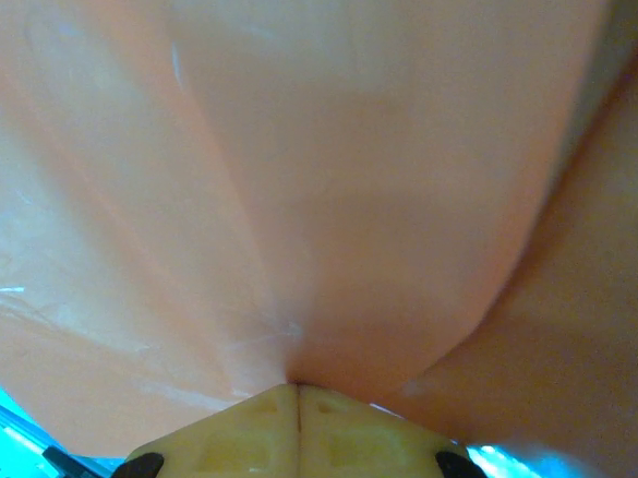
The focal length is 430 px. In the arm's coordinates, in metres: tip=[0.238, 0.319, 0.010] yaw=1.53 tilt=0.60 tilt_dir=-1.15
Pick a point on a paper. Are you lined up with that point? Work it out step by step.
Paper: pixel (305, 175)
Spot straight below the gripper: (313, 383)
Error right in the image ≈ -0.007 m
Error up in the image ≈ 0.049 m
Image right, in the arm's axes = (cos(yaw), sin(yaw)) = (cos(1.53), sin(1.53)) = (0.041, 0.999)
Image up, in the arm's axes = (-sin(yaw), cos(yaw)) = (-0.999, 0.041)
Move = error right × image right + error up × image up = -0.007 × (0.041, 0.999) + 0.049 × (-0.999, 0.041) = (-0.049, -0.005) m
Target = tip + move = (0.238, 0.319) + (-0.049, -0.005) = (0.189, 0.314) m
Length of the move = √((-0.049)² + (-0.005)²) = 0.049 m
Lined up (within 0.02 m)? 0.049 ≥ 0.02, so no
